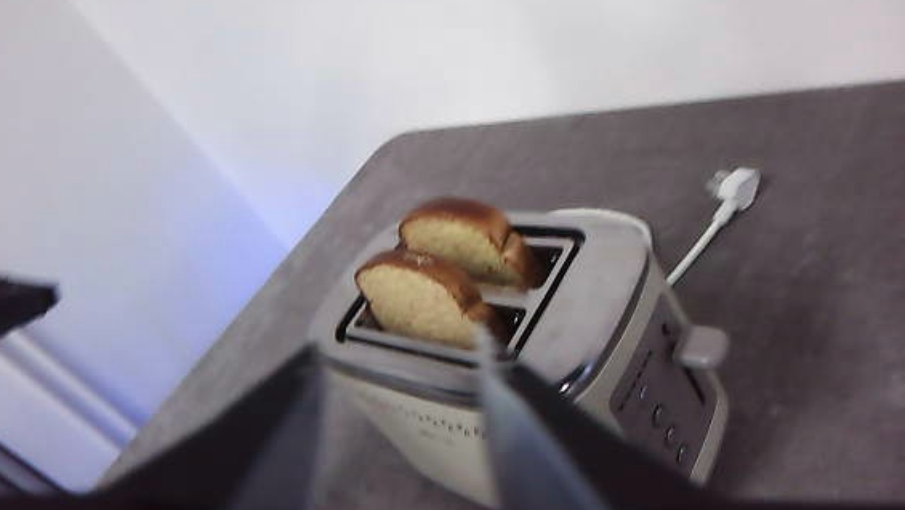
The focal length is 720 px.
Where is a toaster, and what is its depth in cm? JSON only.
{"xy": [601, 329], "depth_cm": 40.5}
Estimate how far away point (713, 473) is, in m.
0.501
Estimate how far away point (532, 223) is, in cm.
49.8
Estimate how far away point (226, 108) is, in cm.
154.5
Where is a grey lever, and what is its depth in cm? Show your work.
Position in the image: (700, 348)
Opposite edges: (701, 326), (701, 368)
Apparent size = 368 - 326 = 42 px
True size ~ 2.5 cm
Distance = focal length * true size / apparent size = 720 * 2.5 / 42 = 42.9 cm
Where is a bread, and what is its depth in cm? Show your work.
Position in the image: (468, 233)
Opposite edges: (412, 211), (540, 266)
Apparent size = sqrt((540 - 412)**2 + (266 - 211)**2) = 139 px
True size ~ 9.9 cm
Distance = focal length * true size / apparent size = 720 * 9.9 / 139 = 51.3 cm
